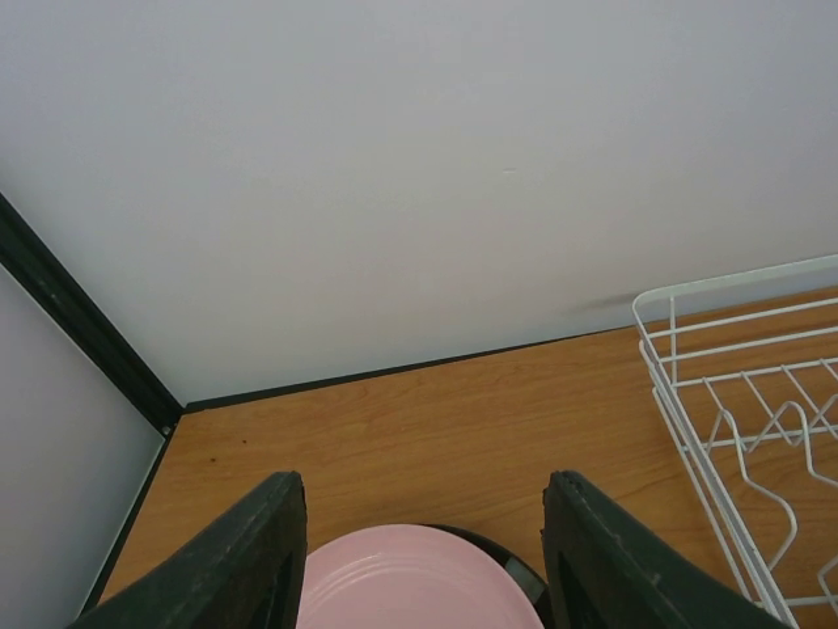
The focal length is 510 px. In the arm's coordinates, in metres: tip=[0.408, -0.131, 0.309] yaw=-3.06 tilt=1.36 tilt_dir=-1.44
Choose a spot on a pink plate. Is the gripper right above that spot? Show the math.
Pink plate: pixel (397, 575)
Where the gripper would land: below the picture
Gap right in the picture ≈ -0.073 m
Gap up in the picture ≈ 0.110 m
Picture right, in the arm's axes = (cos(yaw), sin(yaw)) = (cos(-3.06), sin(-3.06)) = (-0.997, -0.082)
Picture up, in the arm's axes = (-sin(yaw), cos(yaw)) = (0.082, -0.997)
Move = gap right * picture right + gap up * picture up = -0.073 * (-0.997, -0.082) + 0.110 * (0.082, -0.997) = (0.082, -0.104) m
Target = tip + move = (0.408, -0.131) + (0.082, -0.104) = (0.490, -0.235) m
Distance to move = sqrt(0.082^2 + (-0.104)^2) = 0.132 m
Lined up (within 0.02 m)? 0.132 >= 0.02, so no
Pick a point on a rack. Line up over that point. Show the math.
Rack: pixel (737, 347)
Where the gripper would land: below the picture
Gap right in the picture ≈ 0.213 m
Gap up in the picture ≈ 0.270 m
Picture right, in the arm's axes = (cos(yaw), sin(yaw)) = (cos(-3.06), sin(-3.06)) = (-0.997, -0.082)
Picture up, in the arm's axes = (-sin(yaw), cos(yaw)) = (0.082, -0.997)
Move = gap right * picture right + gap up * picture up = 0.213 * (-0.997, -0.082) + 0.270 * (0.082, -0.997) = (-0.190, -0.287) m
Target = tip + move = (0.408, -0.131) + (-0.190, -0.287) = (0.218, -0.418) m
Distance to move = sqrt((-0.190)^2 + (-0.287)^2) = 0.344 m
Lined up already (within 0.02 m)? 0.344 >= 0.02, so no
